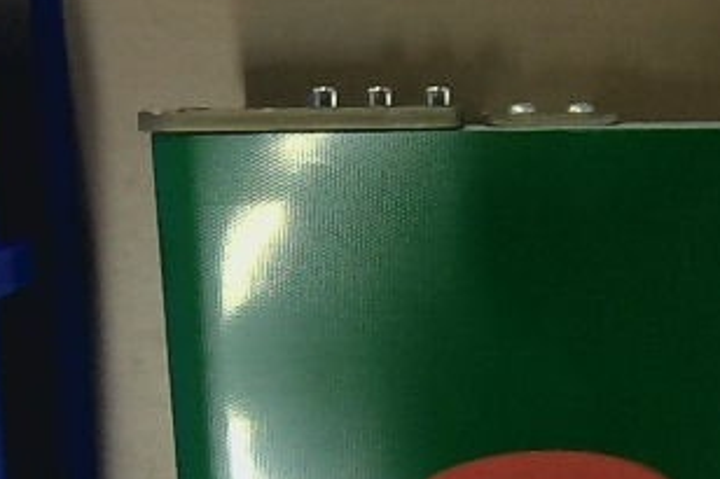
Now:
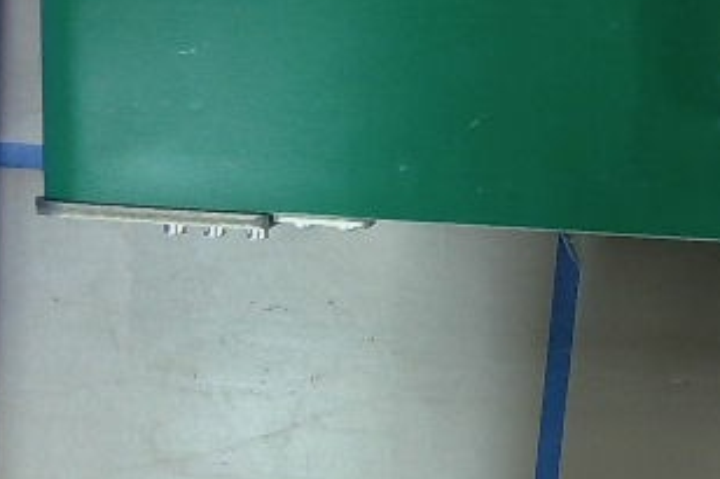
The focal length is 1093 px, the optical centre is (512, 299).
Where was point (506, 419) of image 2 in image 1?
out of view
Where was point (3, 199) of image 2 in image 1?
out of view
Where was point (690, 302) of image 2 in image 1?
out of view
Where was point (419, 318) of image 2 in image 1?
out of view
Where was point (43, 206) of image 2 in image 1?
out of view
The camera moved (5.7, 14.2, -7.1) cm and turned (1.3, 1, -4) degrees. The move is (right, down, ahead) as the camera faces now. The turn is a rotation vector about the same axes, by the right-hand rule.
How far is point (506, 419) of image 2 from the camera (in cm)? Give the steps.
In image 1: out of view, so can't triangulate
Depth by eye ≈ 46.8 cm
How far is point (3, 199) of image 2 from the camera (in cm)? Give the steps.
In image 1: out of view, so can't triangulate
Depth by eye ≈ 44.6 cm
